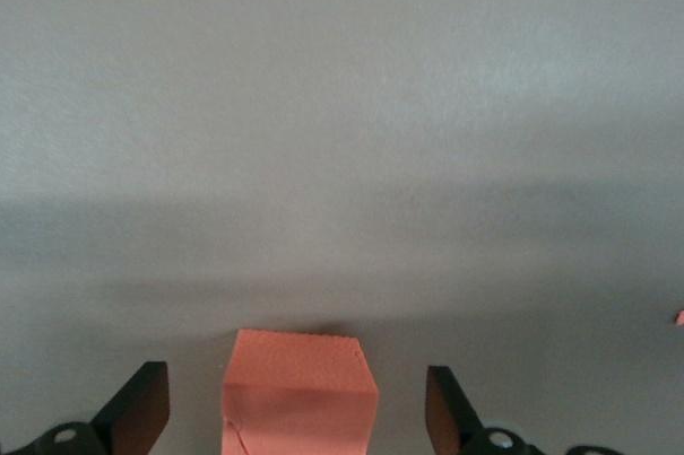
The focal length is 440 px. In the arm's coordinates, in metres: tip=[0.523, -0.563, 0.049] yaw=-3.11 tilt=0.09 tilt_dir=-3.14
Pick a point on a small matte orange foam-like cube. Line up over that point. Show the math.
Small matte orange foam-like cube: at (297, 412)
Going straight down, the gripper lands at: (298, 390)
Offset right in the image ≈ -0.001 m
Offset up in the image ≈ -0.004 m
Image right, in the arm's axes = (cos(yaw), sin(yaw)) = (cos(-3.11), sin(-3.11)) = (-1.000, -0.032)
Image up, in the arm's axes = (-sin(yaw), cos(yaw)) = (0.032, -1.000)
Move = offset right · image right + offset up · image up = -0.001 · (-1.000, -0.032) + (-0.004) · (0.032, -1.000) = (0.001, 0.004) m
New position = tip + move = (0.523, -0.563) + (0.001, 0.004) = (0.524, -0.559) m
Length of the move = √(0.001² + 0.004²) = 0.004 m
Lined up to begin with (within 0.02 m)? 0.004 < 0.02, so yes
